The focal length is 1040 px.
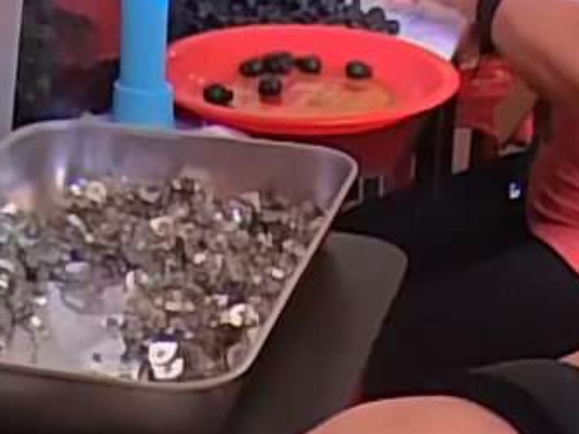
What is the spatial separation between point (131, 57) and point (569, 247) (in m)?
0.463

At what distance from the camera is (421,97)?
72.9 cm

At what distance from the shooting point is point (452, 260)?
0.989 m

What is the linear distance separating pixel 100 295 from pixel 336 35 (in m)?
0.405

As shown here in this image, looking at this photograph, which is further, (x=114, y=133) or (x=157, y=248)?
(x=114, y=133)

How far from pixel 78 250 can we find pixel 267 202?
105mm

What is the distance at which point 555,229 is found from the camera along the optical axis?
0.982 m

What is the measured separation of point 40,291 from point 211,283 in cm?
8.1

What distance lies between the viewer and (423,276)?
961mm

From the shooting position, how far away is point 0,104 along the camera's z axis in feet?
2.190

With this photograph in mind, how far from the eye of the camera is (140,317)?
48.2 cm

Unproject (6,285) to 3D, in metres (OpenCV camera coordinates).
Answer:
(-0.133, 0.032, 0.500)

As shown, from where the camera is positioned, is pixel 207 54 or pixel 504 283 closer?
pixel 207 54

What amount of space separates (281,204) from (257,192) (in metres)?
0.016

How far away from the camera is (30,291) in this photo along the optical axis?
0.502m

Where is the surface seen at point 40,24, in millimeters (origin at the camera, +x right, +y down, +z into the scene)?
(-157, -121, 674)

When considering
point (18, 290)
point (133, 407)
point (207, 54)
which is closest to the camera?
point (133, 407)

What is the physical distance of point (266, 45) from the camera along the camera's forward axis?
85.0 cm

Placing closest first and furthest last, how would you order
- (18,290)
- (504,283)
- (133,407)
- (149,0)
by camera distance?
(133,407)
(18,290)
(149,0)
(504,283)

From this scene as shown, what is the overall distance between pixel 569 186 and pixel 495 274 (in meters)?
0.111

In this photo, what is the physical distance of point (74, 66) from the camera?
0.725 m

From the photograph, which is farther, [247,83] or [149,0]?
[247,83]

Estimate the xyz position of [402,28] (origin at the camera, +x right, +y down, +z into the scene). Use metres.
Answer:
(0.104, -0.173, 0.952)
